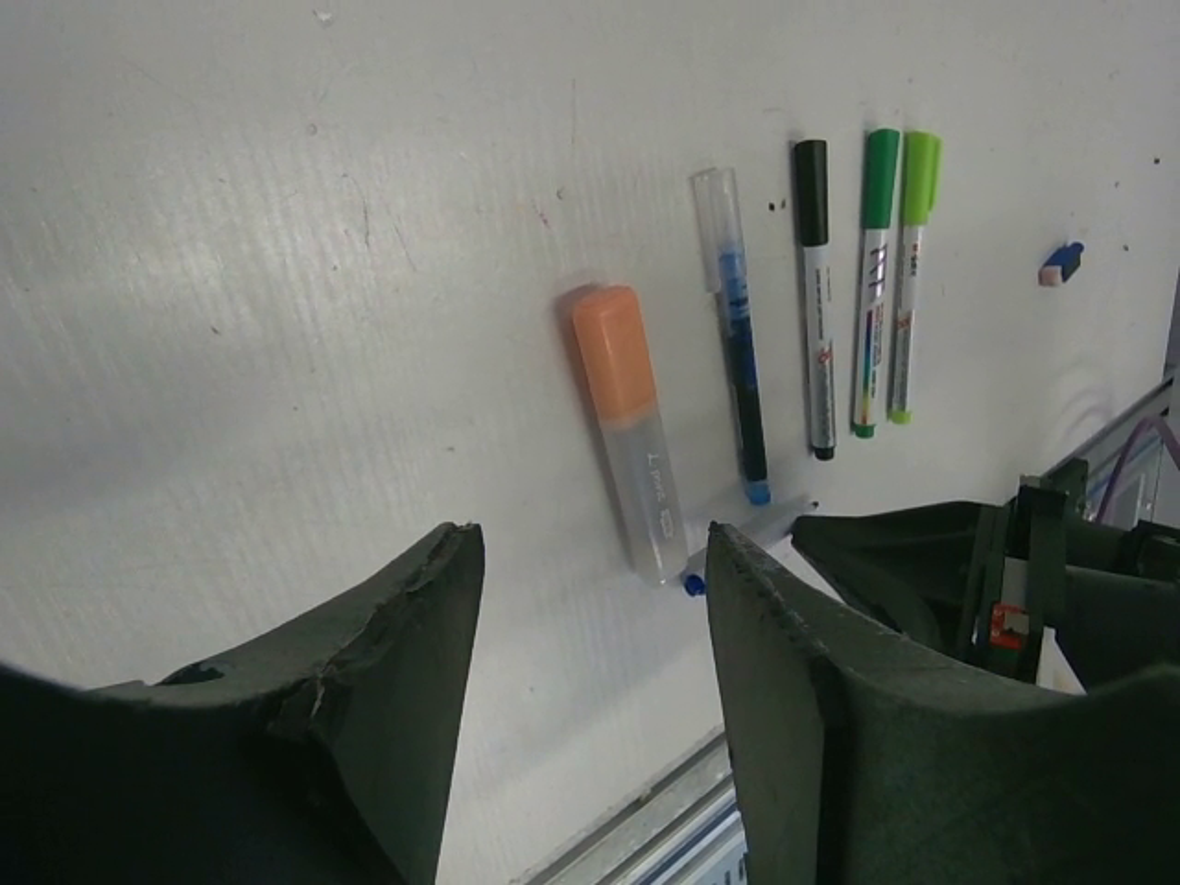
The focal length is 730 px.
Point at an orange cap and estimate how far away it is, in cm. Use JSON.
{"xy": [609, 321], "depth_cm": 23.3}
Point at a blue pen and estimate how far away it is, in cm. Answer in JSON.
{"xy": [714, 188], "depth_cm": 26.1}
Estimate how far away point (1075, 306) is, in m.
0.49
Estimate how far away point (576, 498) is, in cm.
26.3
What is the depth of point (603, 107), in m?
0.23
